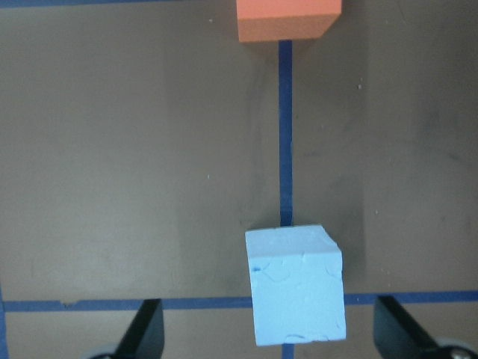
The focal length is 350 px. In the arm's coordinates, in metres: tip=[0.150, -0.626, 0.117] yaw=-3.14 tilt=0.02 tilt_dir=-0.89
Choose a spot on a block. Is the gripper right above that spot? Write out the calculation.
Block: pixel (294, 261)
Where the gripper would land: (260, 262)
Error right in the picture ~ 0.022 m
Error up in the picture ~ 0.000 m
Picture right, in the arm's axes = (cos(yaw), sin(yaw)) = (cos(-3.14), sin(-3.14)) = (-1.000, -0.002)
Picture up, in the arm's axes = (-sin(yaw), cos(yaw)) = (0.002, -1.000)
Move = error right * picture right + error up * picture up = 0.022 * (-1.000, -0.002) + 0.000 * (0.002, -1.000) = (-0.022, 0.000) m
New position = tip + move = (0.150, -0.626) + (-0.022, 0.000) = (0.128, -0.626) m
Length of the move = sqrt((-0.022)**2 + 0.000**2) = 0.022 m
Lined up (within 0.02 m)? 0.022 >= 0.02, so no
